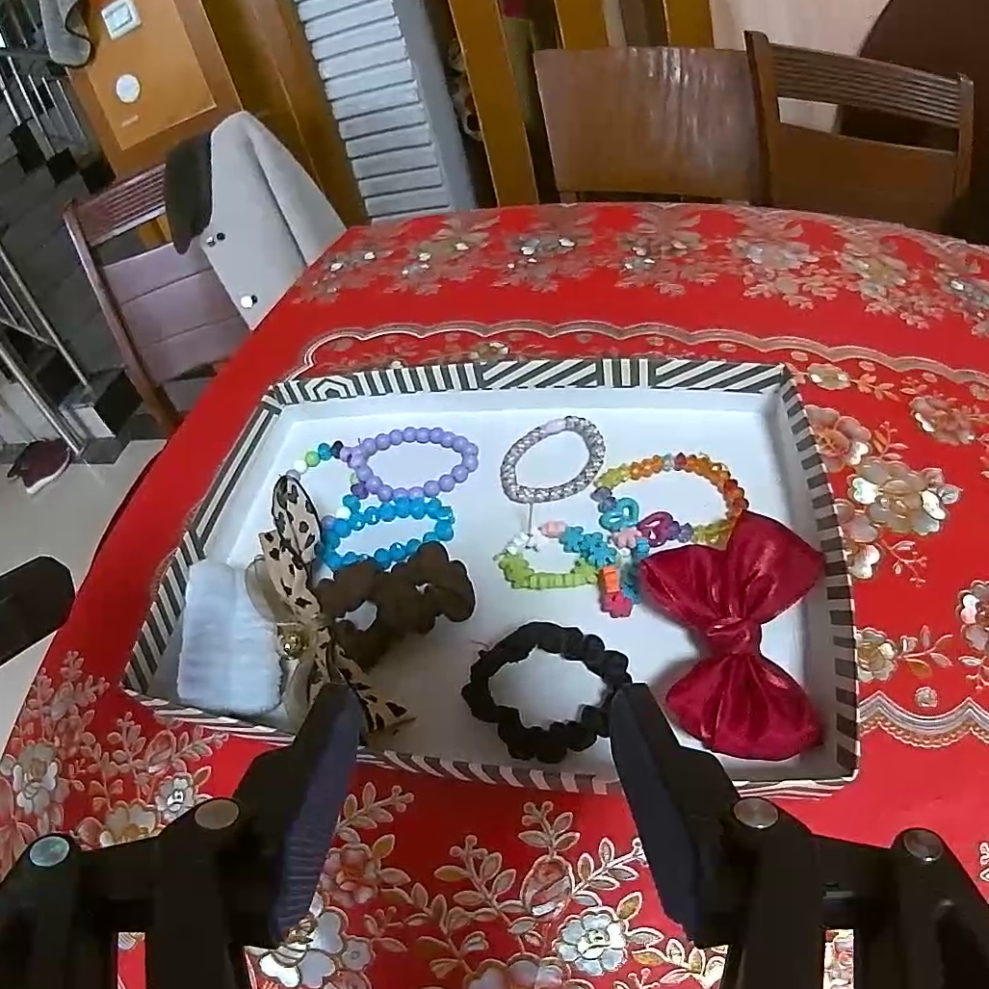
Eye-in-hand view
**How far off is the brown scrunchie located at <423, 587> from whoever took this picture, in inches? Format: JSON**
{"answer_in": 11.2}

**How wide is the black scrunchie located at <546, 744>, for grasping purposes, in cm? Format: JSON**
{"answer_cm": 5.9}

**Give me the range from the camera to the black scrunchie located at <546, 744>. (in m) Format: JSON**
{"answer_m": 0.227}

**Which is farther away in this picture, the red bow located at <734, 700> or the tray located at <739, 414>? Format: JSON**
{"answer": "tray"}

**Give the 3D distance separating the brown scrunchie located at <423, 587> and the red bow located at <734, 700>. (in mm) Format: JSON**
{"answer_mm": 151}

